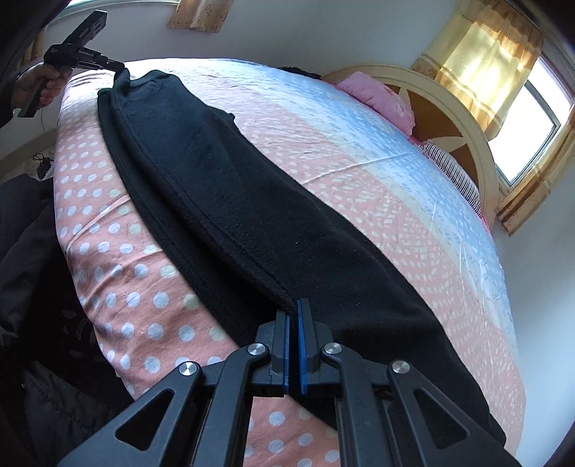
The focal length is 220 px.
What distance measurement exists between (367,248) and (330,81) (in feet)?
6.808

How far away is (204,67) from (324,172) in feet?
1.885

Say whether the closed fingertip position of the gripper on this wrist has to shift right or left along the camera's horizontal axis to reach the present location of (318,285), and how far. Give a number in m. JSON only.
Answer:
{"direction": "right", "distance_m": 0.022}

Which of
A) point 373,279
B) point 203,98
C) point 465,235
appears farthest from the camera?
point 465,235

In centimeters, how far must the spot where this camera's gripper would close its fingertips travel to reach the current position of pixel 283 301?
0.7

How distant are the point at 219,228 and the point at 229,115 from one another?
258 millimetres

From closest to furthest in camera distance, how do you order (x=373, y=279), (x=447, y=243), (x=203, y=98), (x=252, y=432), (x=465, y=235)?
1. (x=252, y=432)
2. (x=373, y=279)
3. (x=203, y=98)
4. (x=447, y=243)
5. (x=465, y=235)

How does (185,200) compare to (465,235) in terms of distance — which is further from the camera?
(465,235)

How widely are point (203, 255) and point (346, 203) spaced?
8.19 inches

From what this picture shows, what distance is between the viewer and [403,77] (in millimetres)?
1213

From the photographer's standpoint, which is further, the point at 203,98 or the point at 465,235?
the point at 465,235

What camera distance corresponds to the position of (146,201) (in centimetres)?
16.0

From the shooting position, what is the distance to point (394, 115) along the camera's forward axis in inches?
44.29

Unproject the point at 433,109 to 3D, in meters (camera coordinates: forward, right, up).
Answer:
(1.213, 1.158, 1.108)

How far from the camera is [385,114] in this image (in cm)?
114.2

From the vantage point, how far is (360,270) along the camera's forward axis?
0.596 ft

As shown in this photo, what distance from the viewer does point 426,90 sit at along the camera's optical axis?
1.156 metres

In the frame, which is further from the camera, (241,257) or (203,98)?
(203,98)

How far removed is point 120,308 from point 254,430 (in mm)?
117

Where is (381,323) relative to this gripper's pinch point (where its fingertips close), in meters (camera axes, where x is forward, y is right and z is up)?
(0.028, 0.073, -0.023)

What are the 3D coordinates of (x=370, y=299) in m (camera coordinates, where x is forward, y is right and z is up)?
(0.170, 0.068, -0.042)

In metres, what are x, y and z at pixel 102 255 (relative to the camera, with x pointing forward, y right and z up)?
(0.120, -0.138, -0.006)

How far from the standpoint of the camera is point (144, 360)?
0.326 ft

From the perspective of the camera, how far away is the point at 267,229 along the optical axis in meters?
0.177

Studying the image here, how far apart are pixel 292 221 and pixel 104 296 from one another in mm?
161

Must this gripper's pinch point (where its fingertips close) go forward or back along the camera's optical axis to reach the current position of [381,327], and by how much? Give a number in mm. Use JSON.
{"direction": "forward", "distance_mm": 26}

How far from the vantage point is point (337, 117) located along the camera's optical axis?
563 mm
